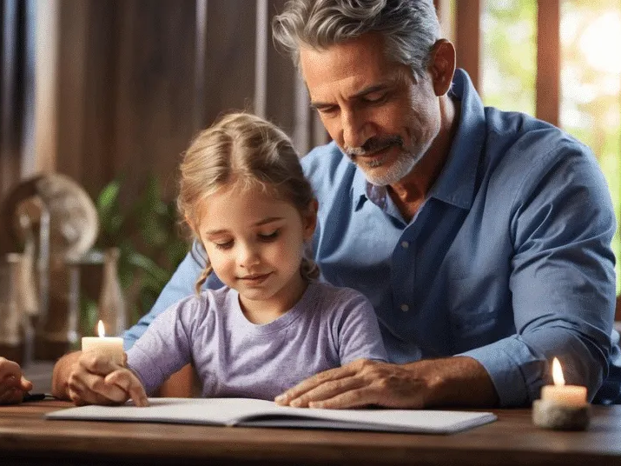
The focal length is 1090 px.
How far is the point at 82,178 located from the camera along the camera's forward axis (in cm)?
425

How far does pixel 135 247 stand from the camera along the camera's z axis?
414 centimetres

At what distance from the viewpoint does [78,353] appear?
1.66 metres

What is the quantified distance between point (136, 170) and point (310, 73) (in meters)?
2.32

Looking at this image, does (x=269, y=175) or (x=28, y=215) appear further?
(x=28, y=215)

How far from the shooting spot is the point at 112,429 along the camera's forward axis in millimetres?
1196

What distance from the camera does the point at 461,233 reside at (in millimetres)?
2037

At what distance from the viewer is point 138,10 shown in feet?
13.9

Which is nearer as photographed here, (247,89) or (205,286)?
(205,286)

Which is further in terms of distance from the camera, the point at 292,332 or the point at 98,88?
the point at 98,88

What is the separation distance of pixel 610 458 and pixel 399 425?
230 millimetres

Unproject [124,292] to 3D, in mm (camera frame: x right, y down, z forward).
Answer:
(-678, 217, 3943)

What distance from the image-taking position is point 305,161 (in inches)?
93.3

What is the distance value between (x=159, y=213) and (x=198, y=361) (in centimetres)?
228

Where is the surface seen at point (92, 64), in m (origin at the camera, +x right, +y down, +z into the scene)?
(-0.85, -0.66, 4.22)

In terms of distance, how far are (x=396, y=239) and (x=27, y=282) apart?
1.83 meters

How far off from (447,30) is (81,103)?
148cm

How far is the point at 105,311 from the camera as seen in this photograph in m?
3.63

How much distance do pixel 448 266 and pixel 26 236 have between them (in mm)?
1991

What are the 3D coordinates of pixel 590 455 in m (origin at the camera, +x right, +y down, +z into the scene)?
(0.27, 0.22, 1.07)

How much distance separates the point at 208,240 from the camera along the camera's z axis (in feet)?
5.75
